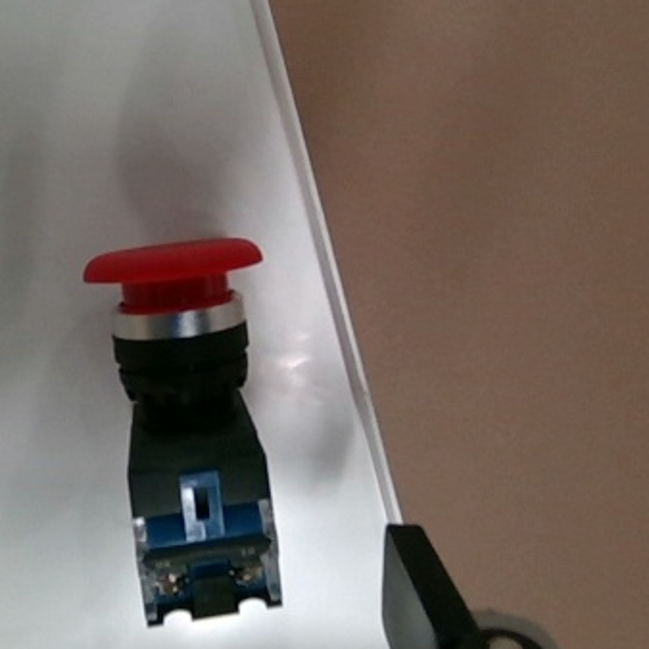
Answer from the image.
Prompt: Tell the distance of the fingers tips to the red-capped button. Give it in cm. Use a full sentence.
Response: The red-capped button lies roughly 5.9 centimeters from the fingertips.

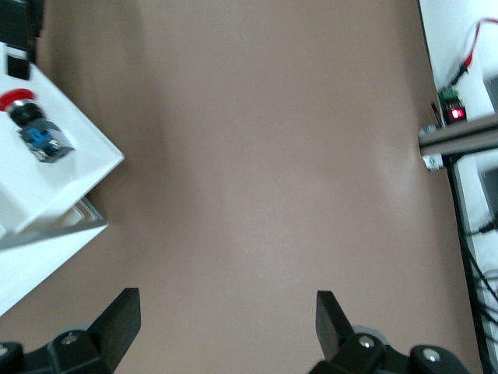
Prompt: Tell the distance of the fingers tips to the red-capped button. Give it in cm. Use a full sentence.
Response: The red-capped button lies roughly 34.2 centimeters from the fingertips.

